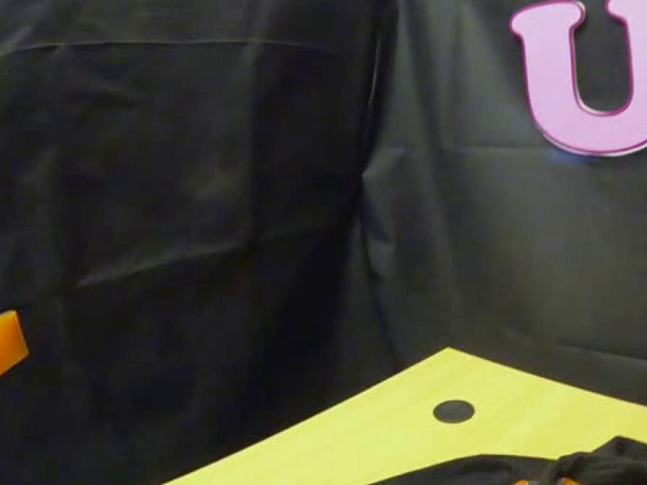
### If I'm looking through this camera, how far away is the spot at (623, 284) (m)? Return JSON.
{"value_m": 0.600}

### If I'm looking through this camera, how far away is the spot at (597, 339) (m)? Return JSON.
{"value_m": 0.649}

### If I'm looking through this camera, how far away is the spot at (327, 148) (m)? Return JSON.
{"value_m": 0.961}

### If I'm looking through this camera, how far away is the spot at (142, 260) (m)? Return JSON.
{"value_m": 0.775}

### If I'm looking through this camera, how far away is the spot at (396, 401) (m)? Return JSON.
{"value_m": 0.583}

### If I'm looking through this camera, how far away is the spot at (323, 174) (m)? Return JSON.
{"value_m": 0.962}

